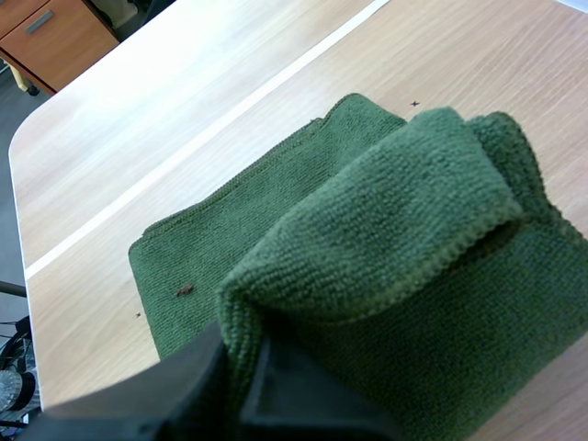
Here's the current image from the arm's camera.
[request] Compare point <252, 209> with the bench at <139, 83>: which one is closer to the camera?
[reply] It looks like point <252, 209> is nearer.
[request] Point <209, 276> — depth?
[reply] I'd say 207 mm.
[request] Point <77, 39> — depth?
[reply] Depth: 1680 mm.
[request] Is point <235, 36> more distant from the camera than 170 mm? Reply YES or NO.
[reply] YES.
[request] Find the distance between point <39, 117> and the camera.
[reply] Looks like 408 mm.
[request] What's the distance to point <401, 78> from the camera position?
[reply] Roughly 253 mm from the viewpoint.
[request] How far is point <160, 336> from where the picture was taken?
[reply] The camera is 212 mm from point <160, 336>.
